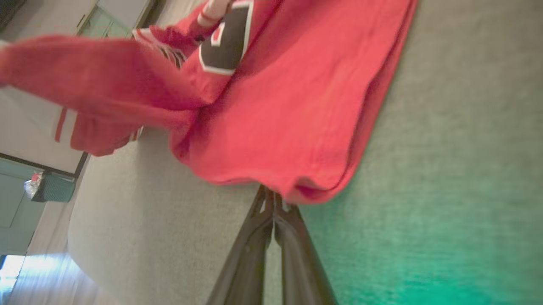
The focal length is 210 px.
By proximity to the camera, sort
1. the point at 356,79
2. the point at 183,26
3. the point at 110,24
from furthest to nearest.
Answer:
the point at 110,24 → the point at 183,26 → the point at 356,79

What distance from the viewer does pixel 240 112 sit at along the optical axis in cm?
14.8

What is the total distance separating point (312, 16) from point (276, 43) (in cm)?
2.8

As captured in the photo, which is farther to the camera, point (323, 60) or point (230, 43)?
point (230, 43)

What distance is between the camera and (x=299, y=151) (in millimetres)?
111

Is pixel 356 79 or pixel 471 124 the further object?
pixel 356 79

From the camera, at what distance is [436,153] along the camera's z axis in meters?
0.078

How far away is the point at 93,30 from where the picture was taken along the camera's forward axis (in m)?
1.706

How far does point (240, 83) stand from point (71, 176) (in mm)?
2420

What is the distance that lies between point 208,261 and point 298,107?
4.48 inches

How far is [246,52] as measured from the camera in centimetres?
15.1

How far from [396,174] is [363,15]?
0.293 feet

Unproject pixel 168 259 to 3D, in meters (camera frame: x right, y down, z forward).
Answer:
(-0.082, 0.072, 0.165)

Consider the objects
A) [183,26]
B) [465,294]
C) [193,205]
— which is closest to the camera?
[465,294]

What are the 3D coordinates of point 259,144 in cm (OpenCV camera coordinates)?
(-0.8, -1.6, 13.1)

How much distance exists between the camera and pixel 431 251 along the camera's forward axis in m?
0.073

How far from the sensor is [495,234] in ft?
0.210

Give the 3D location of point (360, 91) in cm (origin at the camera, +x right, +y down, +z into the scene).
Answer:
(4.2, -3.7, 9.9)

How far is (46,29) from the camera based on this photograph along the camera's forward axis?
169.2cm

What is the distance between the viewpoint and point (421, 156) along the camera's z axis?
3.18 inches

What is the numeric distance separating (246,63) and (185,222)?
128mm

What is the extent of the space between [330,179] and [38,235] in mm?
3154

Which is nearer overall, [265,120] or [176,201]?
[265,120]
